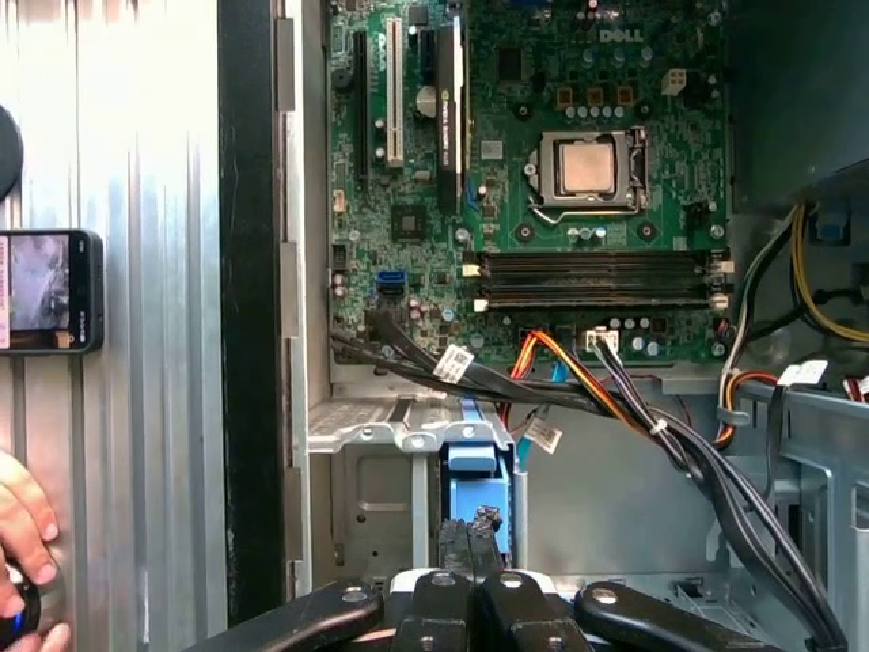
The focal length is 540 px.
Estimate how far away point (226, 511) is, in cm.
17.5
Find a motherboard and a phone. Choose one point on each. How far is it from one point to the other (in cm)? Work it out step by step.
Motherboard: pixel (542, 175), depth ~ 32.5 cm
Phone: pixel (48, 309), depth ~ 33.7 cm
Difference across the image ~ 32.1 cm
Depth difference = 33.7 - 32.5 = 1.2 cm
Total distance = sqrt(difference across the image**2 + depth difference**2) = sqrt(32.1**2 + 1.2**2) = 32.1 cm
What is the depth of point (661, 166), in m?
0.328
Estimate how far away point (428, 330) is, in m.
0.329
